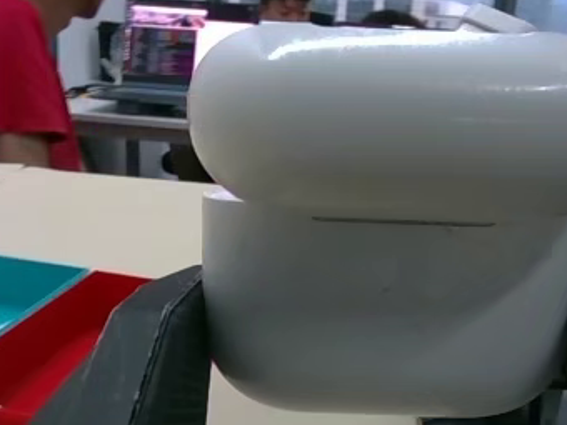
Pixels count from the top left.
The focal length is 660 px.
Query: Work out how far the surface at (x=377, y=124) is from the camera's viewpoint. A rough figure will do. Spell it out.
Result: Seven centimetres
Query: I'm wondering how far the white case at pixel (x=412, y=234) is from the surface at (x=562, y=130). A rough figure will do. Spell it out.
Result: Two centimetres
Query: Work out how far the white case at pixel (x=412, y=234) is from the camera's viewpoint. A rough figure will do. Spell it out.
Result: Eight centimetres
Query: Find out if the surface at (x=562, y=130) is farther than 3 centimetres from the camera
Result: Yes
Query: Range to the surface at (x=512, y=165)? A rough figure will do. Spell it out.
Result: Seven centimetres
Query: So how far is the surface at (x=249, y=230) from the surface at (x=125, y=329)? A rough figure will do. Spell it out.
Result: Two centimetres
Query: Between the surface at (x=12, y=157) and the surface at (x=249, y=230), which is further from where the shot was taken?
Result: The surface at (x=12, y=157)
